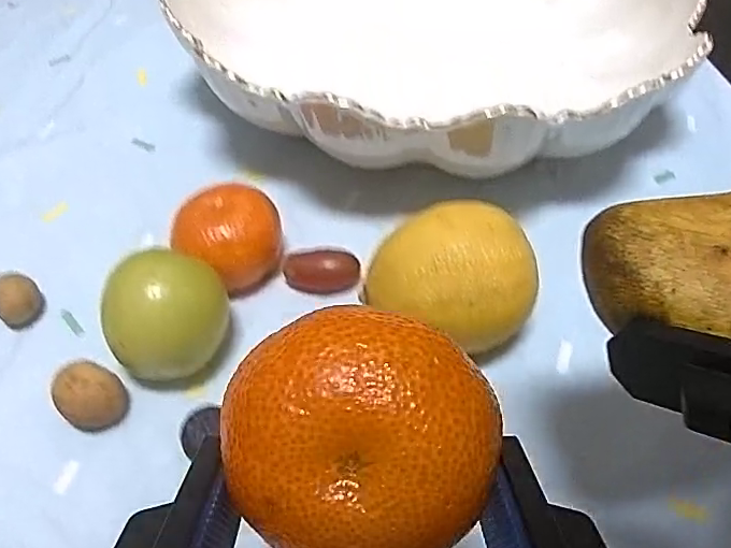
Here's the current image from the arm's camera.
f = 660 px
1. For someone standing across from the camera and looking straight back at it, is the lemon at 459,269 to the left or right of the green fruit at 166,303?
left
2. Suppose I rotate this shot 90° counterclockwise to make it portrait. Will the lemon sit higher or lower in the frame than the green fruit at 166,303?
higher
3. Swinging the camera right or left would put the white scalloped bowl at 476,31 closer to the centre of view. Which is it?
right
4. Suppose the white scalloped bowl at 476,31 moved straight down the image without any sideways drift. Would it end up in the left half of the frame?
no
